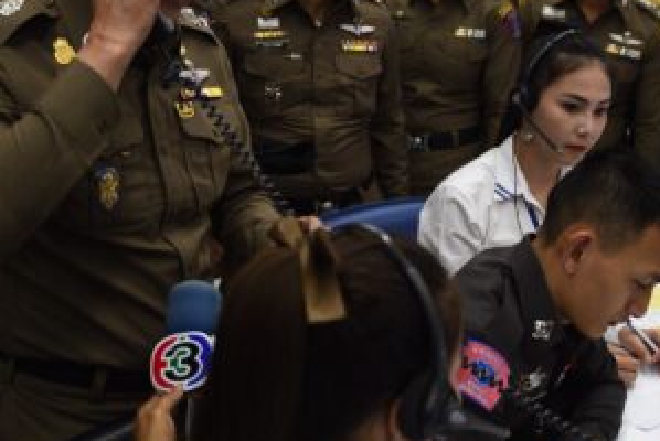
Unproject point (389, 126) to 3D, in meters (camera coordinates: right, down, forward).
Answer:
(0.18, -0.28, 2.87)

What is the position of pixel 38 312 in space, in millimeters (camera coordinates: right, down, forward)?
(-417, 132, 1439)

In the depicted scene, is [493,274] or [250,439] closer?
[250,439]

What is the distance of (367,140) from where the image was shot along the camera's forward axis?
285 centimetres

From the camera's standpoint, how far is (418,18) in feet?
10.2

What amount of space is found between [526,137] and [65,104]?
124 centimetres

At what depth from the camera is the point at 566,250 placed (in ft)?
4.75

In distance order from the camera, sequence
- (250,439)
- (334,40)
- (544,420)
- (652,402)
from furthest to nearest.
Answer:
(334,40) → (652,402) → (544,420) → (250,439)

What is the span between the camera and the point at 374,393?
0.83m

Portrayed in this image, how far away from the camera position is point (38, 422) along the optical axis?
1.47 meters

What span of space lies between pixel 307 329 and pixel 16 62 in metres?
0.78

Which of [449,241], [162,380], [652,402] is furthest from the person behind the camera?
[449,241]

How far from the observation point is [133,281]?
57.3 inches

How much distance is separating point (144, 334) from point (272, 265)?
2.33 ft

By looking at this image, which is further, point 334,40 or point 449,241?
point 334,40

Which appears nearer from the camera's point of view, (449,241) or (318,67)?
(449,241)

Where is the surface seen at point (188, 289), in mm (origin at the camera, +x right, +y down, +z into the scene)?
(-178, 88, 1253)

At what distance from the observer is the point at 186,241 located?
4.90 ft

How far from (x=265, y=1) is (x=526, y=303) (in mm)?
1606

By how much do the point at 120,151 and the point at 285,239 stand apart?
1.90 feet

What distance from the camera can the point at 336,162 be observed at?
109 inches

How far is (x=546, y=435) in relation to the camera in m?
1.63

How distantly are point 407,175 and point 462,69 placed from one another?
39 centimetres
